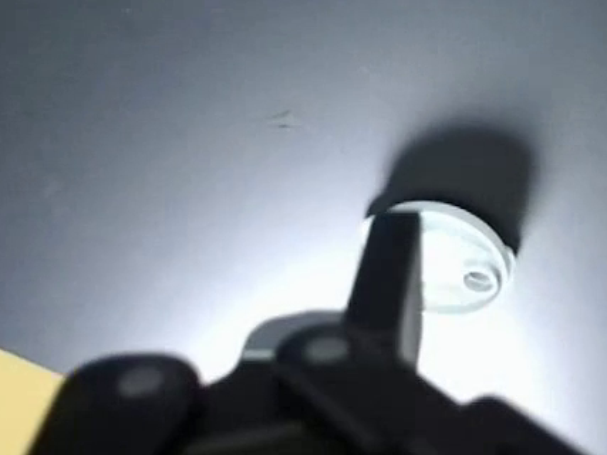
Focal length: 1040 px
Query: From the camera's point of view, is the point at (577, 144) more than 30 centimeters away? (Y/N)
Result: Y
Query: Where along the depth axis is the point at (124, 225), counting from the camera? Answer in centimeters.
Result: Approx. 69.8 centimeters
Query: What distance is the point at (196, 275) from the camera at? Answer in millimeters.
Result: Approx. 717 millimeters
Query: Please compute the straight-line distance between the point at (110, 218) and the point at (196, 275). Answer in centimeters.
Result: Approx. 6.7 centimeters
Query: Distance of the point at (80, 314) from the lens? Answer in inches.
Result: Approx. 30.5 inches
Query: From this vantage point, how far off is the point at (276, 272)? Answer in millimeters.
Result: Approx. 696 millimeters
